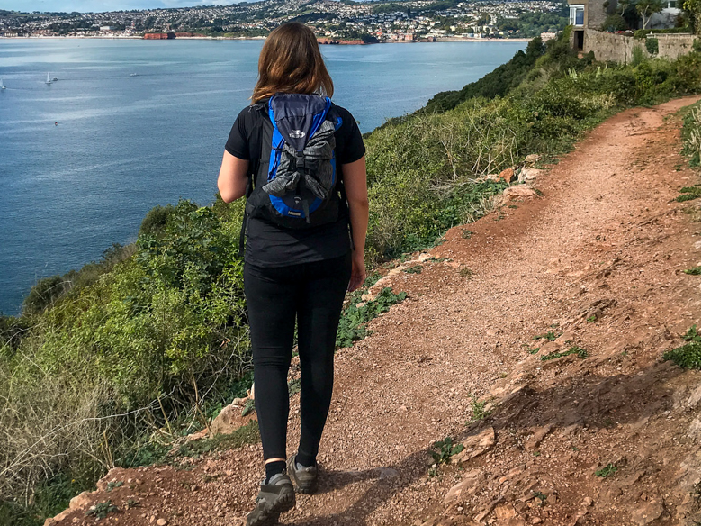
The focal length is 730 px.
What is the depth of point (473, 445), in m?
3.54
